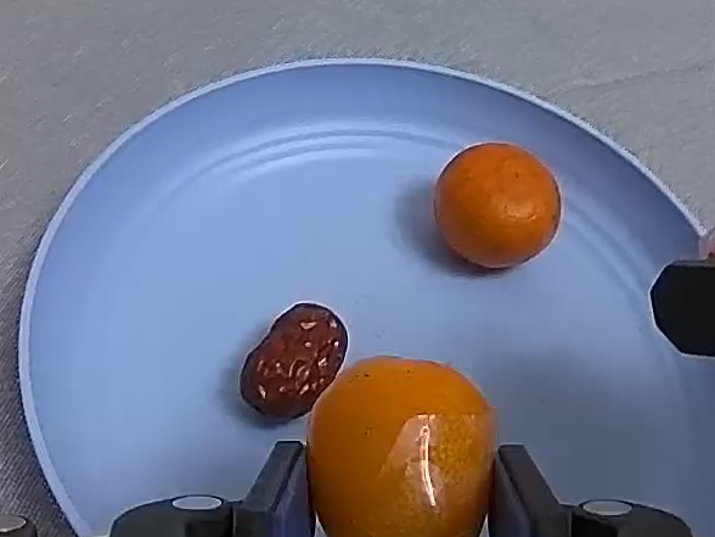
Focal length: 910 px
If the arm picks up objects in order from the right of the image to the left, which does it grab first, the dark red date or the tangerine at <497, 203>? the tangerine
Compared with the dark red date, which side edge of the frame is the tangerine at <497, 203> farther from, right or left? left
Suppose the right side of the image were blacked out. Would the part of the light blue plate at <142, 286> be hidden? no
